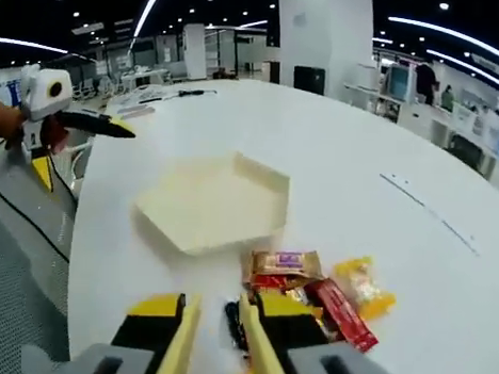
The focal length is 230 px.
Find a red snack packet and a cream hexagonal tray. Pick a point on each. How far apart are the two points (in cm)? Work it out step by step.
Red snack packet: pixel (324, 291), depth ≈ 18.9 cm
Cream hexagonal tray: pixel (215, 201), depth ≈ 32.5 cm
Gap across the image ≈ 13.9 cm
Depth gap = 32.5 - 18.9 = 13.6 cm
Distance = √(gap across the image² + depth gap²) = √(13.9² + 13.6²) = 19.4 cm
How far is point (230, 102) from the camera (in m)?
0.90
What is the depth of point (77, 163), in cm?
118.4
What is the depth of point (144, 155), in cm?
49.0
